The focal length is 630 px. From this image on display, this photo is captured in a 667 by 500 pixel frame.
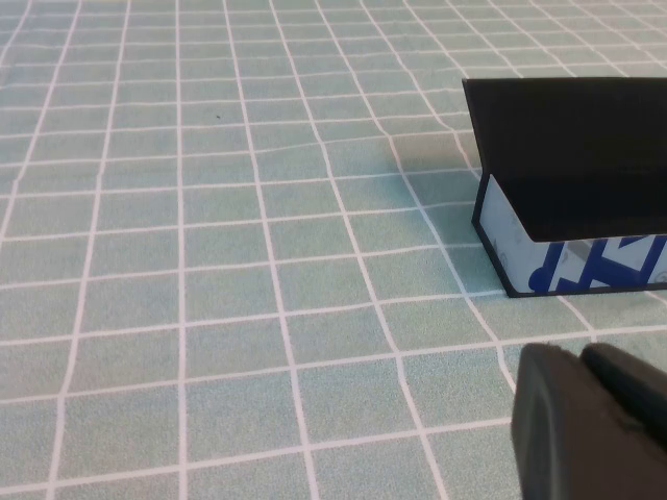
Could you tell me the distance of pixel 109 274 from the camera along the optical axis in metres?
0.335

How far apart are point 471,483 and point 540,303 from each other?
11.7 cm

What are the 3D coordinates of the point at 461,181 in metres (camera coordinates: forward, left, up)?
(0.419, -0.088, 0.052)

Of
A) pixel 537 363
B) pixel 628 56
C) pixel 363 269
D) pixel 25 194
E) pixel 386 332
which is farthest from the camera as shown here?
pixel 628 56

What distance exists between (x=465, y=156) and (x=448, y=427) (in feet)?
0.764

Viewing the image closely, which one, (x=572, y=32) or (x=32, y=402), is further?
(x=572, y=32)

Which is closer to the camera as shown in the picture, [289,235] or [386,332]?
[386,332]

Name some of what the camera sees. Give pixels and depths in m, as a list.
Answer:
- case [568, 260]: 0.319 m

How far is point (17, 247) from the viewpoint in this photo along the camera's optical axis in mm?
350

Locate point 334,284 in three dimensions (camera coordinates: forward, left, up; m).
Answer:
(0.334, -0.003, -0.014)

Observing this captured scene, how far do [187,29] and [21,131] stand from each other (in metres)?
0.225

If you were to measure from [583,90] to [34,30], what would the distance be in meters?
0.494

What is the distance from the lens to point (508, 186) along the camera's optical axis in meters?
0.351

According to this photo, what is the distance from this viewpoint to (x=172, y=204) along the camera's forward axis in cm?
38.6

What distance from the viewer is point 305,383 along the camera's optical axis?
0.924 feet

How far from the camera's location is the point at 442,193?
40.7 cm

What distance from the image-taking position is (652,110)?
0.384m

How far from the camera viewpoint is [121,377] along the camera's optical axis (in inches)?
11.09
